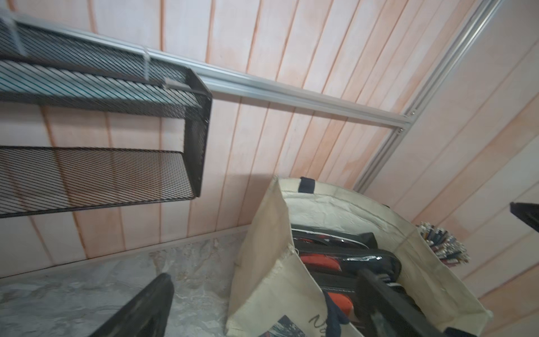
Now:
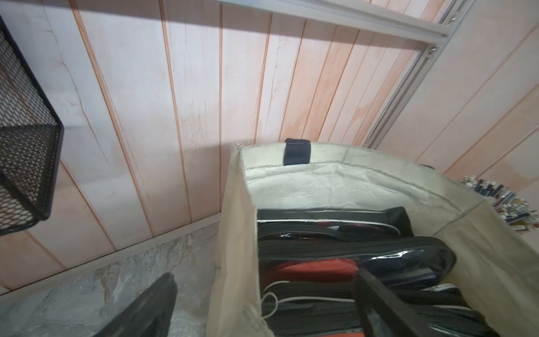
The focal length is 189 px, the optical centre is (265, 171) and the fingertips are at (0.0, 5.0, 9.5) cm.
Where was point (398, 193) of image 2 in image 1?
[369, 222]
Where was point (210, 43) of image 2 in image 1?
[260, 114]
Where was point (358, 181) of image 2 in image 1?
[343, 211]
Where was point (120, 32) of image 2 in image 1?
[217, 107]
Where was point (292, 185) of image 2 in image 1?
[301, 207]
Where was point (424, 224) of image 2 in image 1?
[386, 245]
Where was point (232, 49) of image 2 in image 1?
[271, 118]
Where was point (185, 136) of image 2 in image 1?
[231, 165]
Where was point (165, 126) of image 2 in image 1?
[222, 158]
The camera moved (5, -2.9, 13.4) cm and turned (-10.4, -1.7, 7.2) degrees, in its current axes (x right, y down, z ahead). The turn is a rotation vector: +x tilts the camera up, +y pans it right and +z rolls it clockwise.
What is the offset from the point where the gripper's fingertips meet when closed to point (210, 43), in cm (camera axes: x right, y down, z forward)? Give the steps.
Match in image 1: (260, 114)
Lens distortion: small
With the camera's turn undone = (260, 114) rotated by (10.4, 1.7, -7.2) degrees = (256, 75)
Disparity in x = 256 - 210 = 46 px
Pixels from centre = 256 - 265 = -9 px
Depth = (focal length * move right - pixels from centre * move ahead) / disparity = (189 * 5 - (-9) * 13.4) / 46 = (945 - (-120.6)) / 46 = 1065.6 / 46 = 23.2 cm
Right of the camera ≈ -6.8 cm
Down from the camera ≈ -14.7 cm
Offset = (right, down, depth) - fingertips = (-6.8, -14.7, 23.2) - (0.0, 5.0, 9.5) = (-6.8, -19.7, 13.7) cm
Would closing now pinch that exact spot? no
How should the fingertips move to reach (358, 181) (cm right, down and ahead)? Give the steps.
Match in image 1: (343, 211)
Lens distortion: small, but non-square pixels can throw off triangulation
Depth by eye ≈ 25.9 cm
Right of the camera = (x - centre x) * depth / focal length = (358 - 265) * 25.9 / 189 = 12.7 cm
Down from the camera = (y - centre y) * depth / focal length = (181 - 171) * 25.9 / 189 = 1.4 cm
Offset = (right, down, depth) - fingertips = (12.7, 1.4, 25.9) - (0.0, 5.0, 9.5) = (12.7, -3.6, 16.4) cm
Would closing now pinch that exact spot? no
